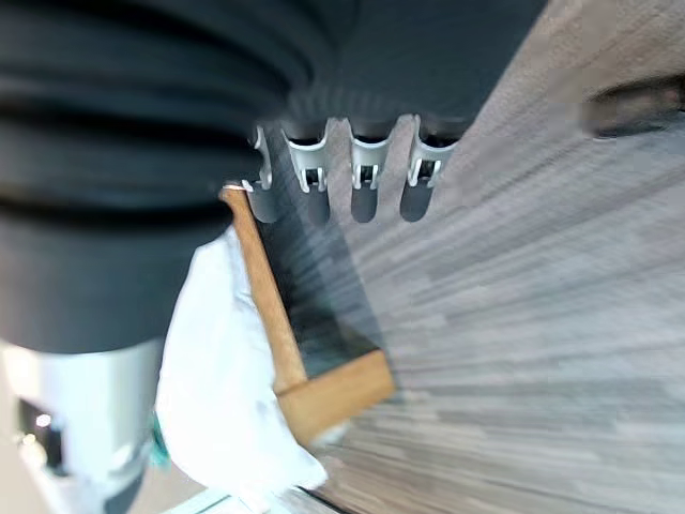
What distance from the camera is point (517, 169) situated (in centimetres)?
61.8

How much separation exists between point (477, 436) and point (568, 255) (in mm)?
504

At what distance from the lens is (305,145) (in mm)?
155

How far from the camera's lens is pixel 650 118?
456 millimetres

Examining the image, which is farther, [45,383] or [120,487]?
[120,487]

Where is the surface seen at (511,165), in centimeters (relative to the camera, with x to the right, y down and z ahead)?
(34.0, -19.9, 62.4)

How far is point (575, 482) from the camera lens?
27.54 inches

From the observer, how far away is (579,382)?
643mm

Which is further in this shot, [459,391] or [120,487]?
[459,391]

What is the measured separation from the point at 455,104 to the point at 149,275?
0.093 meters

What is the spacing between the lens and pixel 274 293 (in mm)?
876

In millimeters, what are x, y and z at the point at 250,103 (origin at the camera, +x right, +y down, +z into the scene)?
(-15, -34, 67)

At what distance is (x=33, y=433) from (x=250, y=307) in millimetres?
672

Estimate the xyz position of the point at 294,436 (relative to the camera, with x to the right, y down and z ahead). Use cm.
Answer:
(-7.5, 38.6, 80.2)

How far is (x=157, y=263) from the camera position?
77 mm

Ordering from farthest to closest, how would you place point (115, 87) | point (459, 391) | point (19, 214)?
point (459, 391), point (19, 214), point (115, 87)

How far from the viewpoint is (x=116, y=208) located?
0.064 metres

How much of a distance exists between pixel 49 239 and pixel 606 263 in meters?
0.713

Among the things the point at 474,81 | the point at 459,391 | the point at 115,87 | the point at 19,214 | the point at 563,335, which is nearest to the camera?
the point at 115,87

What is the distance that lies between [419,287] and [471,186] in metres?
0.276

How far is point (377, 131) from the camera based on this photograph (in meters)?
0.134

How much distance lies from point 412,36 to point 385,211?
823 mm

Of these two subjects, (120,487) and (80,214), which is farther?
(120,487)
